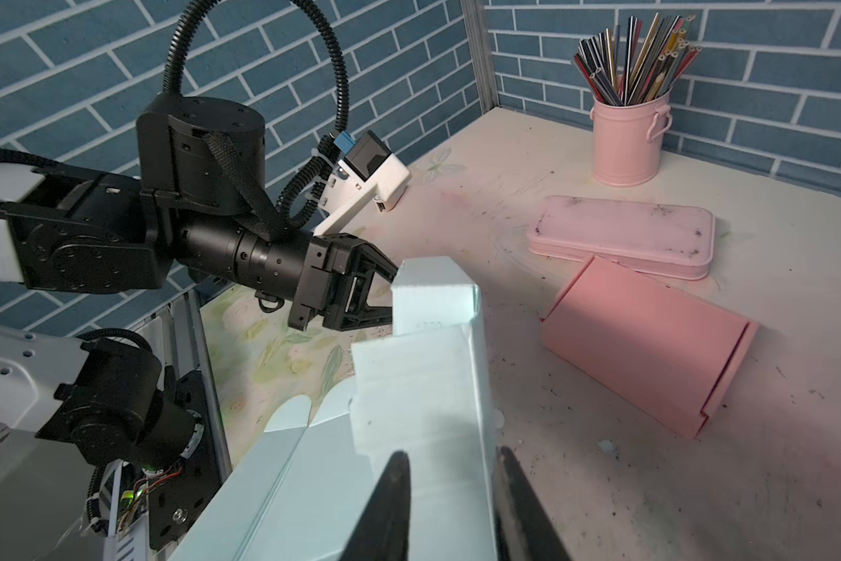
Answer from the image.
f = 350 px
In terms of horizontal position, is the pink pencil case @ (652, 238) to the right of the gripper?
Yes.
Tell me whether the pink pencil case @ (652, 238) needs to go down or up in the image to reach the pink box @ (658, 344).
down
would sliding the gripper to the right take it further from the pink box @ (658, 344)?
No.
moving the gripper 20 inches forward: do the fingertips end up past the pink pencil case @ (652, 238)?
Yes.
